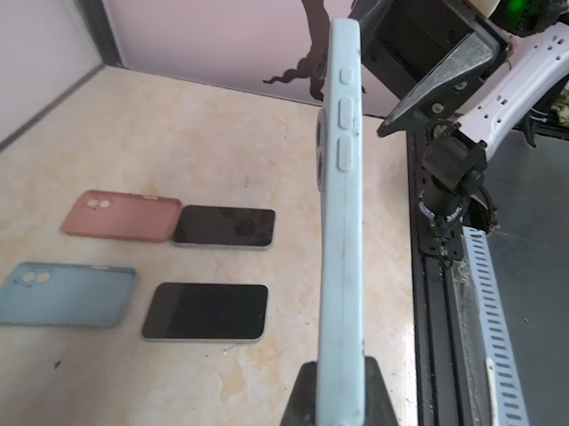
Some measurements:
Query: Please report how much more distance separates the camera from the surface at (x=112, y=116) than from the surface at (x=445, y=378). I need it in mm. Reply in plain English.
Result: The surface at (x=112, y=116) sits 305 mm further back.
Query: Which is nearer to us in this shot, the surface at (x=243, y=169) or the surface at (x=154, y=255)? Reply in plain English.
Result: The surface at (x=154, y=255) is in front.
Query: How far into the scene is the surface at (x=425, y=208), counting from the camera? I need it in mm. Reply in plain English.
Result: I'd say 535 mm.
